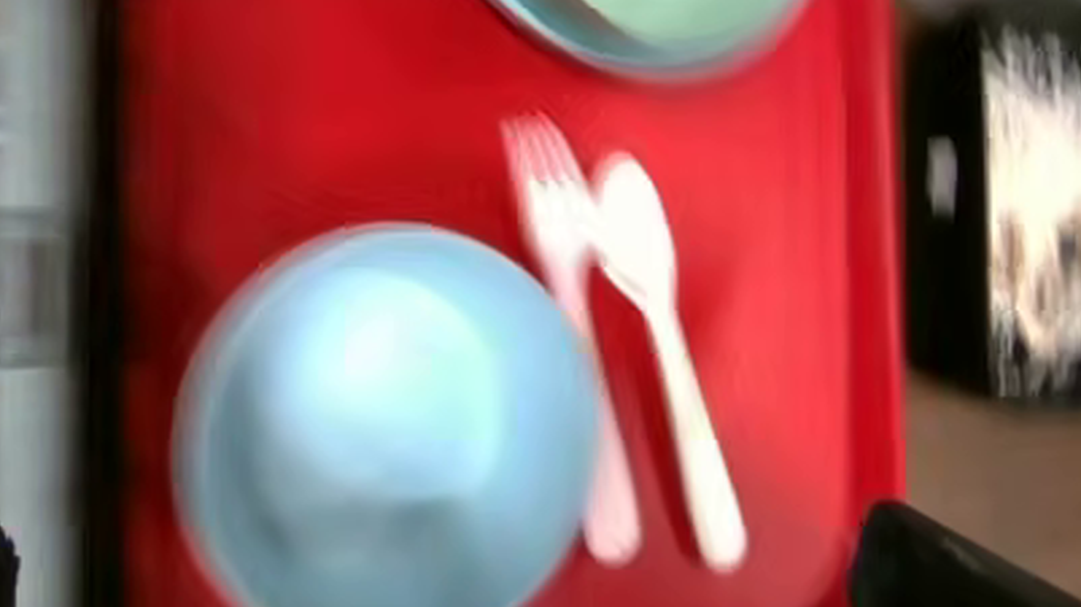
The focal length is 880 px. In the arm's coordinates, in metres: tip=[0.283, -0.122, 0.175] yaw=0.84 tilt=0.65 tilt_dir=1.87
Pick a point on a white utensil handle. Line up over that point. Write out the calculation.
White utensil handle: at (715, 516)
Spot straight below the gripper: (223, 406)
Offset right in the picture ≈ 0.186 m
Offset up in the picture ≈ -0.048 m
Picture right, in the arm's axes = (cos(yaw), sin(yaw)) = (cos(0.84), sin(0.84)) = (0.667, 0.745)
Picture up, in the arm's axes = (-sin(yaw), cos(yaw)) = (-0.745, 0.667)
Move = offset right × picture right + offset up × picture up = 0.186 × (0.667, 0.745) + (-0.048) × (-0.745, 0.667) = (0.160, 0.107) m
Goal = tip + move = (0.283, -0.122) + (0.160, 0.107) = (0.443, -0.015) m
Length of the move = √(0.160² + 0.107²) = 0.192 m
Lined up already (within 0.02 m)? 0.192 ≥ 0.02, so no
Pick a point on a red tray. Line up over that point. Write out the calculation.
Red tray: at (332, 71)
Spot straight below the gripper: (223, 406)
Offset right in the picture ≈ 0.037 m
Offset up in the picture ≈ 0.106 m
Picture right, in the arm's axes = (cos(yaw), sin(yaw)) = (cos(0.84), sin(0.84)) = (0.667, 0.745)
Picture up, in the arm's axes = (-sin(yaw), cos(yaw)) = (-0.745, 0.667)
Move = offset right × picture right + offset up × picture up = 0.037 × (0.667, 0.745) + 0.106 × (-0.745, 0.667) = (-0.054, 0.098) m
Goal = tip + move = (0.283, -0.122) + (-0.054, 0.098) = (0.229, -0.024) m
Length of the move = √((-0.054)² + 0.098²) = 0.112 m
Lined up already (within 0.02 m)? 0.112 ≥ 0.02, so no
